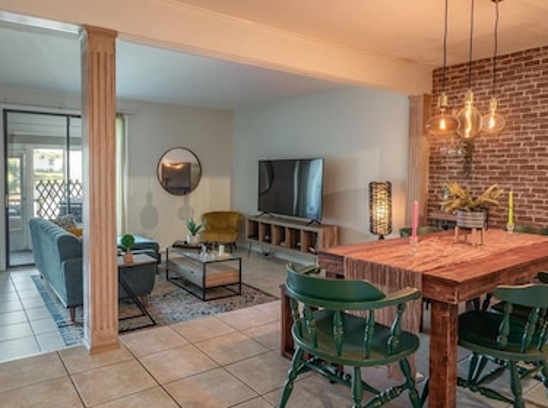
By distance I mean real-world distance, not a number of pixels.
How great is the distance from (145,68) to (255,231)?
3.45 meters

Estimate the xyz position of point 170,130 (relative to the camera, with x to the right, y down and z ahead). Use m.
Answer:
(-1.85, -1.29, 6.95)

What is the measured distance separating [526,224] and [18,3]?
4.94 metres

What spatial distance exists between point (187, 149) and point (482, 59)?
4.70 m

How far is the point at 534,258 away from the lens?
8.44 ft

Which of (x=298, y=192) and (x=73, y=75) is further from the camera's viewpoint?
(x=298, y=192)

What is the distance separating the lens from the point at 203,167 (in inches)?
294

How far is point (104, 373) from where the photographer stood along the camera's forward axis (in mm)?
2609

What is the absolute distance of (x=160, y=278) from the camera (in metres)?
5.20

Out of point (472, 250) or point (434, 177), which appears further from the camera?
point (434, 177)

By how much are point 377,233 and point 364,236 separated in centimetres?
60

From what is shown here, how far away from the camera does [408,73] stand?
4.85 metres

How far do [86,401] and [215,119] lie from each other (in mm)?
5925

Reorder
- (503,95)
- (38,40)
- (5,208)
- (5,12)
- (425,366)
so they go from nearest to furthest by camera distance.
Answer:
(5,12)
(425,366)
(38,40)
(503,95)
(5,208)

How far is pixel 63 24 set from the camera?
2579 millimetres

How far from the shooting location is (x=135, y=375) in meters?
2.61

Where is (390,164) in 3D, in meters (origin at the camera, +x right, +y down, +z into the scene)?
(1.48, -0.51, 5.32)

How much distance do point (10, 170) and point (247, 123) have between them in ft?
13.0

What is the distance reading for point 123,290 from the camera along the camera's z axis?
13.5 feet

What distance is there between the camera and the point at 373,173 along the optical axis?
551 centimetres

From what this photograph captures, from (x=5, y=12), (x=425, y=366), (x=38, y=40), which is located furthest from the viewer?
(x=38, y=40)

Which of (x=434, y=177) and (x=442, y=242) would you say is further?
(x=434, y=177)

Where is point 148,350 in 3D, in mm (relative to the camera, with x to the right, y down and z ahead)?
(-954, 1095, 2981)
